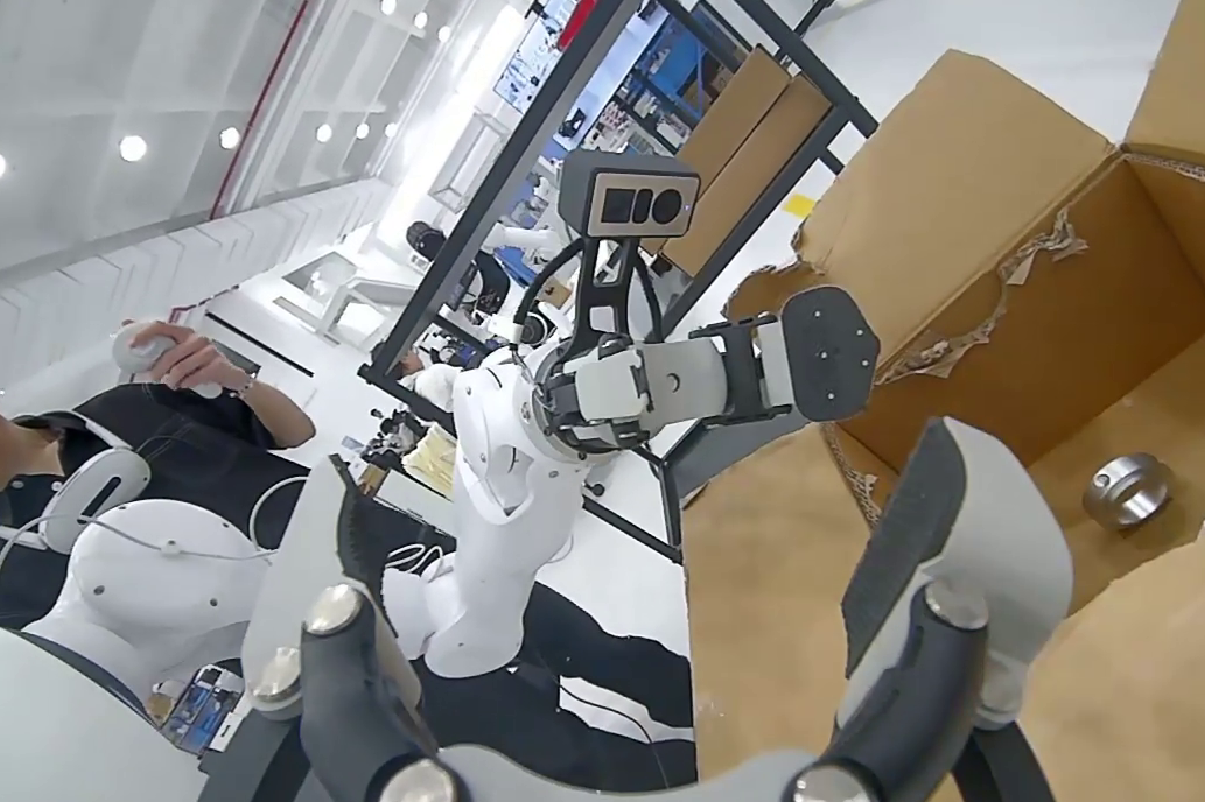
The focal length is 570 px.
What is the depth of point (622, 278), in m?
0.301
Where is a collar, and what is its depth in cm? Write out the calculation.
Location: (1127, 489)
Opposite edges: (1097, 521), (1158, 460)
Apparent size = √((1158 − 1097)² + (521 − 460)²) = 86 px
Physical size ≈ 5.1 cm
Distance = focal length × physical size / apparent size = 570 × 5.1 / 86 = 33.8 cm
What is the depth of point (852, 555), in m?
0.309
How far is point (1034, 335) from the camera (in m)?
0.369
